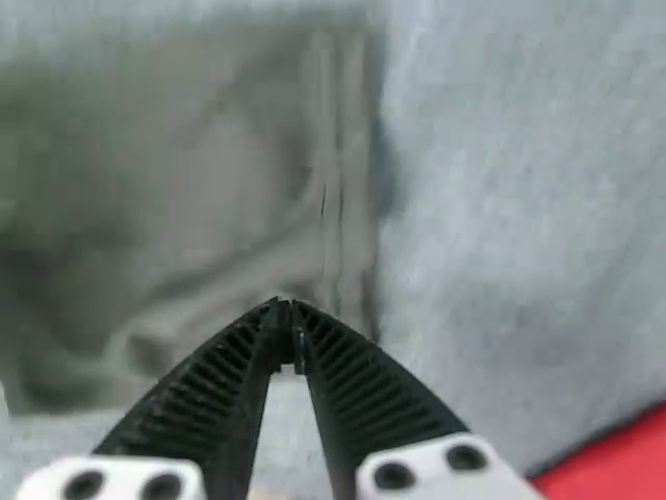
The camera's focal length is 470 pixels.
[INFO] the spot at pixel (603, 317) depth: 0.213 meters
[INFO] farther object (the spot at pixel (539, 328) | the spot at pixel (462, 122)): the spot at pixel (539, 328)
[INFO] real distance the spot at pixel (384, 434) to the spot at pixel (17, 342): 0.229 meters
